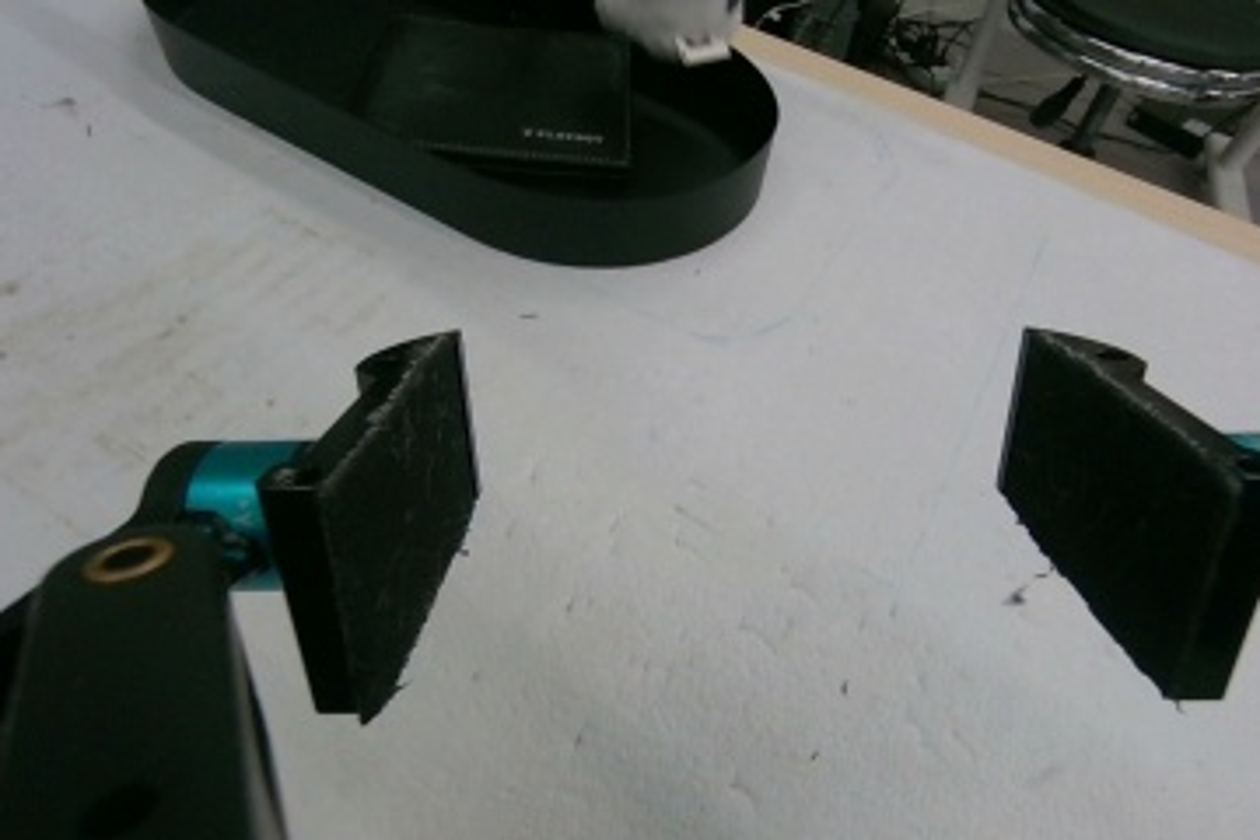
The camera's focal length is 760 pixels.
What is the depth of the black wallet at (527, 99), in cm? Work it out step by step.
Physical size: about 10.9 cm
Endpoints: (366, 84), (627, 109)
Size in the image = sqrt((627 - 366)^2 + (109 - 84)^2) = 262 px
Distance = focal length * physical size / size in the image = 760 * 10.9 / 262 = 31.6 cm
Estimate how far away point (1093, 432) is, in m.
0.095
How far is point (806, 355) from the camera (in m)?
0.265
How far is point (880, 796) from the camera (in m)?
0.176
